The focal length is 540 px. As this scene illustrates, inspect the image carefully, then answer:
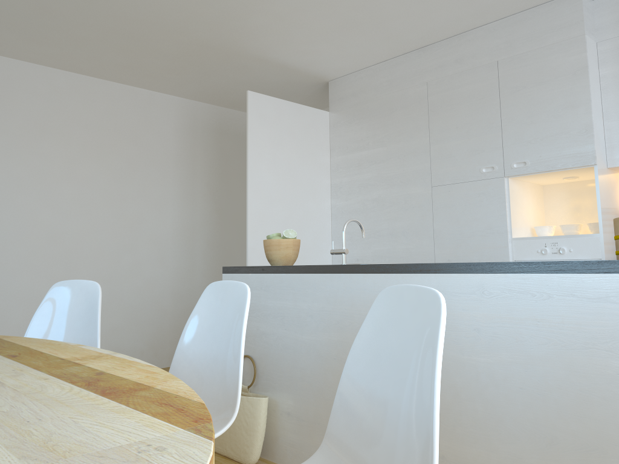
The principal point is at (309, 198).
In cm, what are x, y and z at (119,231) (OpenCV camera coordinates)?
(-176, 31, 496)

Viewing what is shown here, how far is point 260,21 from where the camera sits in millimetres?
3857

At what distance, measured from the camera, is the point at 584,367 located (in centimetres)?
162

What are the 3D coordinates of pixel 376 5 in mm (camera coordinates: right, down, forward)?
(459, -1315, 3641)

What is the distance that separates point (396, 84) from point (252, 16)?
4.59 ft

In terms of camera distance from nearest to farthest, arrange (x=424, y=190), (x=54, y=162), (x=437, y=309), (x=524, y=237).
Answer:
(x=437, y=309) → (x=524, y=237) → (x=424, y=190) → (x=54, y=162)

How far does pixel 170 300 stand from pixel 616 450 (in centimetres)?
433

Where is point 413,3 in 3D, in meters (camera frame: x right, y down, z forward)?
(0.70, -1.32, 3.63)

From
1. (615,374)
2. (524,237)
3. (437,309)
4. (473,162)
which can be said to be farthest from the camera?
(473,162)

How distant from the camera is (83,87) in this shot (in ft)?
15.9

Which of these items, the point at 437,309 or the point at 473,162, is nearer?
the point at 437,309

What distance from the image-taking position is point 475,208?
3.91 m

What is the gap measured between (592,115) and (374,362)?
2837 mm

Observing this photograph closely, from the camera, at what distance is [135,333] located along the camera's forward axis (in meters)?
4.96

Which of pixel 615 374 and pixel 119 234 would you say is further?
pixel 119 234

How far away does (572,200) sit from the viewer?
397cm

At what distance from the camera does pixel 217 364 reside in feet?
5.68

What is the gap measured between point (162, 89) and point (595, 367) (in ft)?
15.2

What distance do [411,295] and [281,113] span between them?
3647mm

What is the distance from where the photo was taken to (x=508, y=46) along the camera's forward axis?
381cm

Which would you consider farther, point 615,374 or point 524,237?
point 524,237

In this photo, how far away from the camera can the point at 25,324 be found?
4.33 m

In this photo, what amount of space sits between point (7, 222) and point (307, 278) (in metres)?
3.02
